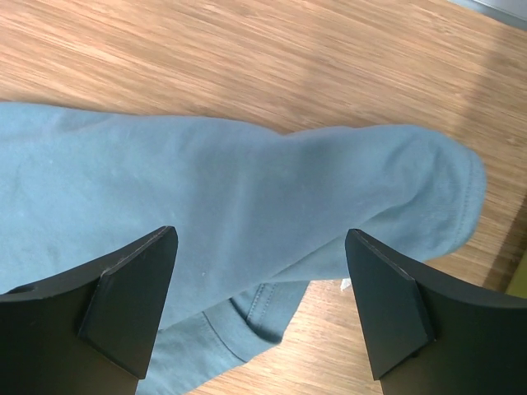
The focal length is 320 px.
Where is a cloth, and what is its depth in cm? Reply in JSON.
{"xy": [262, 205], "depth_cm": 19.9}
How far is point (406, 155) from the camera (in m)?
0.191
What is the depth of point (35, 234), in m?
0.214
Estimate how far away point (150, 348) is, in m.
0.121
